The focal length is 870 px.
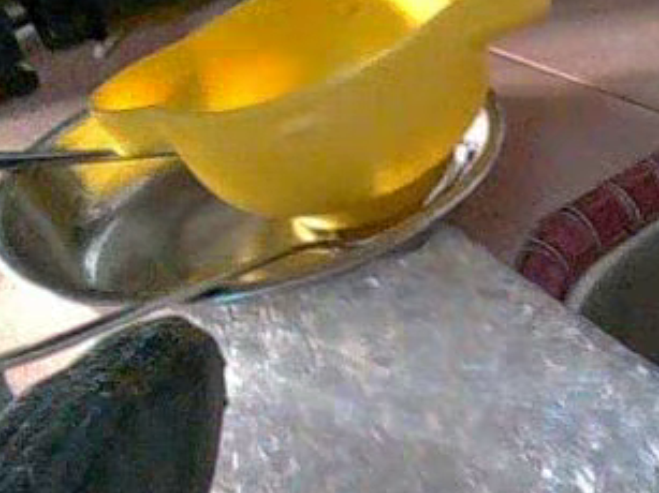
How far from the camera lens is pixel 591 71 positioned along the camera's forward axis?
361 millimetres

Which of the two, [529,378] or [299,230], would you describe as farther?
[299,230]

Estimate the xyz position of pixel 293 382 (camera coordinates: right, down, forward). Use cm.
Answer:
(-0.8, 3.2, 20.2)

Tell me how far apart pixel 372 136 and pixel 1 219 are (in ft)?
0.400

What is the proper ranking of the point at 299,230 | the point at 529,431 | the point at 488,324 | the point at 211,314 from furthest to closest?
the point at 299,230 > the point at 211,314 > the point at 488,324 > the point at 529,431

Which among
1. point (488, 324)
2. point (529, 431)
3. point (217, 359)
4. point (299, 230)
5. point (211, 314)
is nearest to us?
point (217, 359)

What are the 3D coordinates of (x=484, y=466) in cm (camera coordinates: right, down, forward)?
(3.0, 4.2, 16.2)

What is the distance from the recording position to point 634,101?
1.095ft

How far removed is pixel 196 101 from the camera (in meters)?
0.307

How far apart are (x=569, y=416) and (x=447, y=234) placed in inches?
3.13

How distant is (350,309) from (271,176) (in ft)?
0.170

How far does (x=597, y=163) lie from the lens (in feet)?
0.995

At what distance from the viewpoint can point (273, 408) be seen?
196 mm

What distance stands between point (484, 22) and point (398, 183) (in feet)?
0.178

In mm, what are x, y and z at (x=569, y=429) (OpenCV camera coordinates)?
(47, 36, 163)

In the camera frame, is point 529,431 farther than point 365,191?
No

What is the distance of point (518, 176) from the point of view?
30.4 centimetres

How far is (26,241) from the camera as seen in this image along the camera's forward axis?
28.6cm

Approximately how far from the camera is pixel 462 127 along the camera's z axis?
263 mm

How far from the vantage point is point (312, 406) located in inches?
7.57

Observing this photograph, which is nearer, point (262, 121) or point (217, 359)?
point (217, 359)

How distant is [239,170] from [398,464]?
0.109 m

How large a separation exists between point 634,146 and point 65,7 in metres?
0.193
